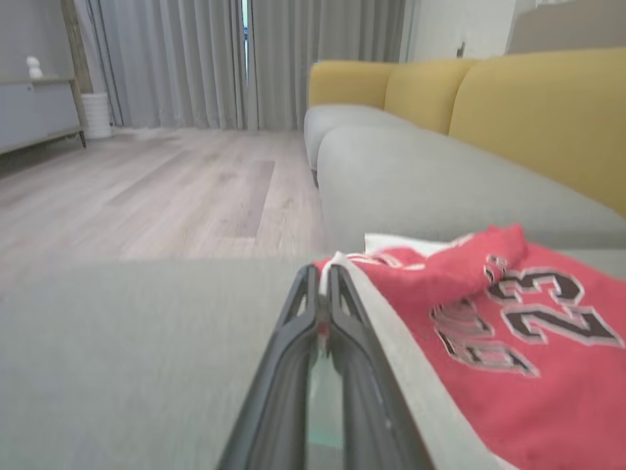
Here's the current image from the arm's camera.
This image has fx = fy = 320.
### I need to know: is pixel x=298, y=17 nearer the camera than the wooden floor @ x=119, y=196 is?
no

### Depth estimate for pixel x=517, y=433, please. Give it in m.
about 0.16 m

### What's the length of the vector from pixel x=298, y=17 to the wooden floor @ x=119, y=196? Give it in m.
about 2.50 m

